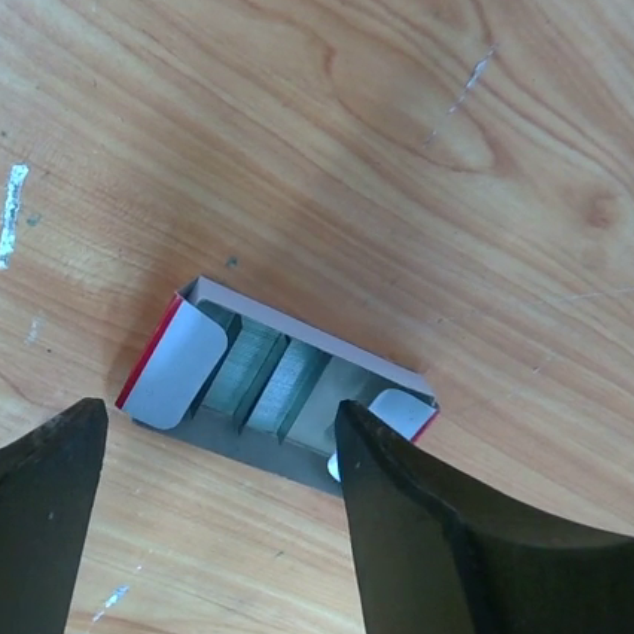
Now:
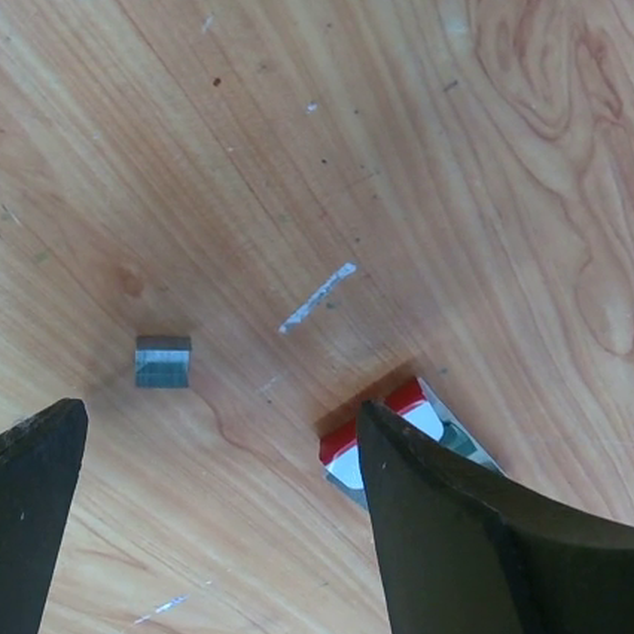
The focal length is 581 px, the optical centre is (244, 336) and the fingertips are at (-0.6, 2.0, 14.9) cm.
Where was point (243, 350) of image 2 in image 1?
out of view
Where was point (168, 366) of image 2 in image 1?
out of view
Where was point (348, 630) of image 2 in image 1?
[350, 603]
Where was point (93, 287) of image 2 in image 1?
out of view
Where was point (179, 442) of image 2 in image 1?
out of view
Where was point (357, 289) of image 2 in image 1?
[47, 192]
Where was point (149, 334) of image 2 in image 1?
out of view
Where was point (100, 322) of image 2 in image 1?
out of view
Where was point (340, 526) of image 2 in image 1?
[245, 481]
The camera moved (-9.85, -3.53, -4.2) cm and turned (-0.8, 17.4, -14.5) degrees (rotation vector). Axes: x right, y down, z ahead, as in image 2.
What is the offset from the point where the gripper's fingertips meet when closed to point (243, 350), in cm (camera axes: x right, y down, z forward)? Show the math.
In image 1: out of view, so can't triangulate
Estimated depth: about 15.7 cm
Right of the camera = (x - centre x) * depth / focal length = (243 - 244) * 15.7 / 581 = 0.0 cm
Down from the camera = (y - centre y) * depth / focal length = (350 - 336) * 15.7 / 581 = 0.4 cm
Offset = (right, down, depth) - fingertips = (0.0, 0.4, 15.7) - (-0.6, 2.0, 14.9) = (0.6, -1.6, 0.8) cm
Would the fingertips close on that exact spot? no
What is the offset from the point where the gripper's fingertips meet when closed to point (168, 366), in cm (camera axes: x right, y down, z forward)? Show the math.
In image 1: out of view, so can't triangulate
Estimated depth: about 15.4 cm
Right of the camera = (x - centre x) * depth / focal length = (168 - 244) * 15.4 / 581 = -2.0 cm
Down from the camera = (y - centre y) * depth / focal length = (366 - 336) * 15.4 / 581 = 0.8 cm
Offset = (right, down, depth) - fingertips = (-2.0, 0.8, 15.4) - (-0.6, 2.0, 14.9) = (-1.4, -1.2, 0.5) cm
Would the fingertips close on that exact spot? maybe
